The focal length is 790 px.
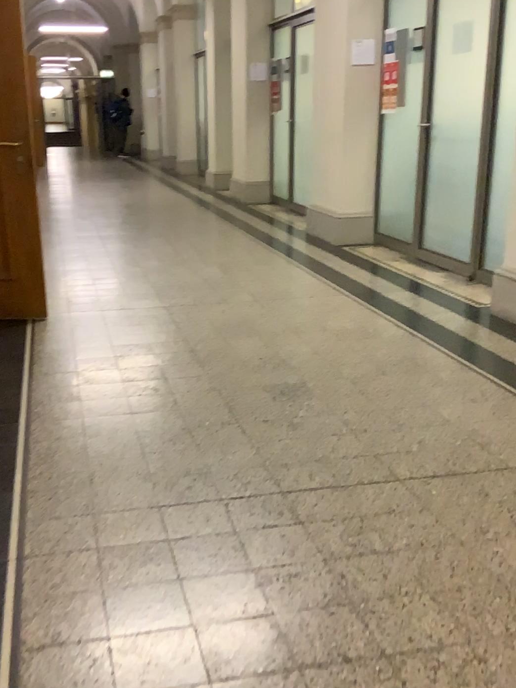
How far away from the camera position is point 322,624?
1894mm

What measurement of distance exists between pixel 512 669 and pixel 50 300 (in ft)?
12.4

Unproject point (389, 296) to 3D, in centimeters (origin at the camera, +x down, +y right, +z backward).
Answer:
(-30, 83, -502)

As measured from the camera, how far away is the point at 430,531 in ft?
7.66

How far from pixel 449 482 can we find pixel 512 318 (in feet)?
6.53

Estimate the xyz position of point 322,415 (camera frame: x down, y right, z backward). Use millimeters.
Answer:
(287, 259, -3191)

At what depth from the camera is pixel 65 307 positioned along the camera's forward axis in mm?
4742

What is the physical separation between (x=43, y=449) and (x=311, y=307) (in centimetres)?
233

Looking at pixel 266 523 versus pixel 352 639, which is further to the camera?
pixel 266 523

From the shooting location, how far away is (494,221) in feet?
15.1

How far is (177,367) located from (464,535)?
70.3 inches

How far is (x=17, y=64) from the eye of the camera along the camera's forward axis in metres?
4.29

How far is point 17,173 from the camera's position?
442cm

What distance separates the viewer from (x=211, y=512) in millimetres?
2413

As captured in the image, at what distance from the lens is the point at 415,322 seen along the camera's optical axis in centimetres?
450

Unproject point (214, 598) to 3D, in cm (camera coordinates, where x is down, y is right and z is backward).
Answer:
(64, -11, -198)

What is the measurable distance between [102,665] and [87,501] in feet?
2.60

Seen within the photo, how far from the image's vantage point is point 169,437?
2.96m

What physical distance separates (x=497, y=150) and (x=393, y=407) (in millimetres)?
1984
